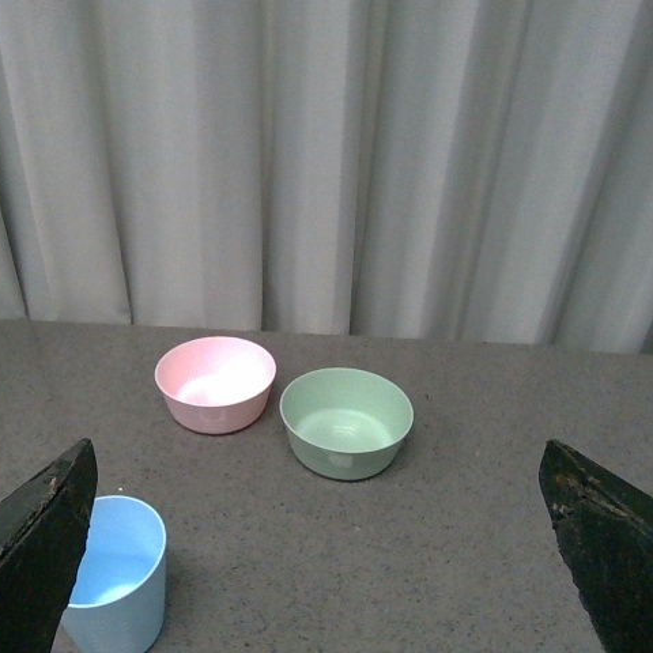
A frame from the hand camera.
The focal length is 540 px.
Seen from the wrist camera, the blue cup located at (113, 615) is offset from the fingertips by 9 centimetres to the left.
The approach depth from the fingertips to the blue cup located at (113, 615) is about 10 centimetres.
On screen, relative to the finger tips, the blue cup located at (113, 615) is lower.
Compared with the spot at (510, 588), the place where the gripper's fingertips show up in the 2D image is higher.
